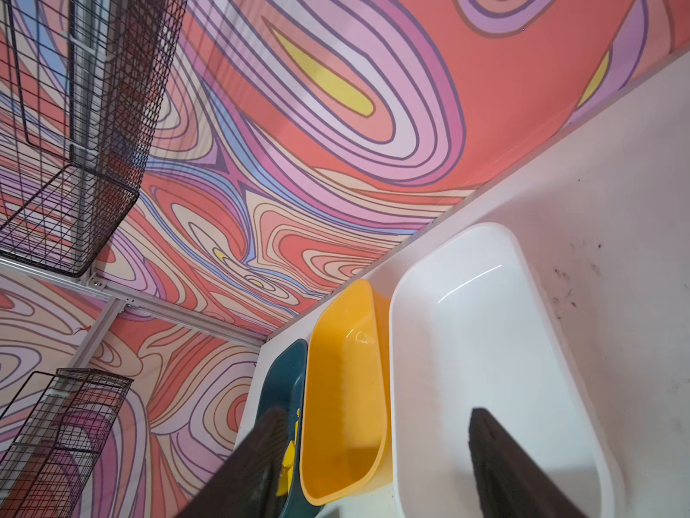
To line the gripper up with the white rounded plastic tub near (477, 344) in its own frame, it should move 11.5cm right and 12.9cm down.
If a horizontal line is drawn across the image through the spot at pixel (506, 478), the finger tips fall above it.
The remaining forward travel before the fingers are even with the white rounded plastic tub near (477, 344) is 17.6cm.
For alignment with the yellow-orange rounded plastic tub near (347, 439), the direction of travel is left.
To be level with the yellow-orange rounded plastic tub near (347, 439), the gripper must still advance 19.2cm.
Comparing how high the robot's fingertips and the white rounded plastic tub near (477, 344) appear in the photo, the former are lower.
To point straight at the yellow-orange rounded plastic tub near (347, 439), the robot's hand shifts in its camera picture down.
